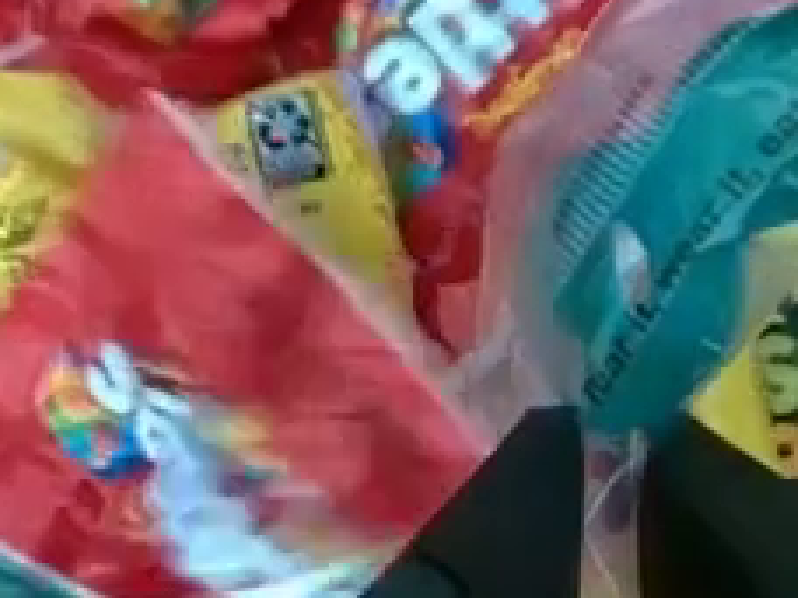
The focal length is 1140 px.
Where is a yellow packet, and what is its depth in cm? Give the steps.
Position in the image: (292, 131)
Opposite edges: (269, 89), (370, 281)
Apparent size = sqrt((370 - 269)^2 + (281 - 89)^2) = 217 px
Actual size ≈ 2.9 cm
Depth = focal length * actual size / apparent size = 1140 * 2.9 / 217 = 15.2 cm
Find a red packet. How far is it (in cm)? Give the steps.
Position in the image: (197, 445)
Opposite edges: (34, 570), (324, 266)
Apparent size = sqrt((324 - 34)^2 + (570 - 266)^2) = 420 px
Actual size ≈ 5.9 cm
Depth = focal length * actual size / apparent size = 1140 * 5.9 / 420 = 16.0 cm
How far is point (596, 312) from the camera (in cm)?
12.0
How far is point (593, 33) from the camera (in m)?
0.141
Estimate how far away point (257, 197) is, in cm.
14.7
